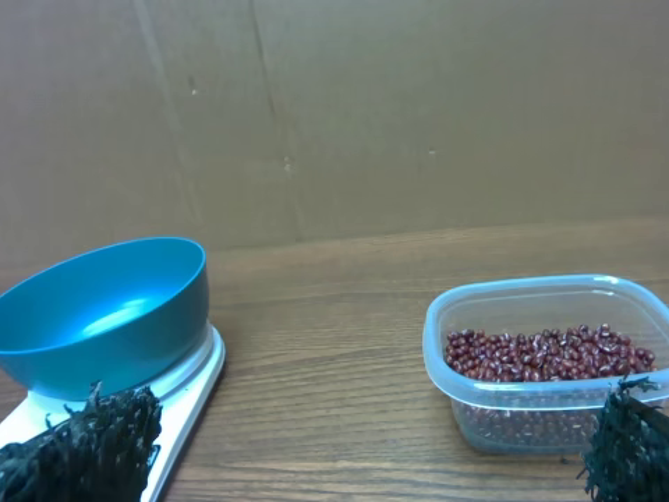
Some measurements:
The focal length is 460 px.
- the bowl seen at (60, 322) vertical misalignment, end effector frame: 15.2 centimeters down
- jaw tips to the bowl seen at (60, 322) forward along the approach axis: 25.9 centimeters
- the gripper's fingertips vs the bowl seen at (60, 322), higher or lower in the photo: lower
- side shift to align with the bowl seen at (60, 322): 28.4 centimeters to the left
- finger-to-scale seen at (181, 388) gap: 31.1 centimeters
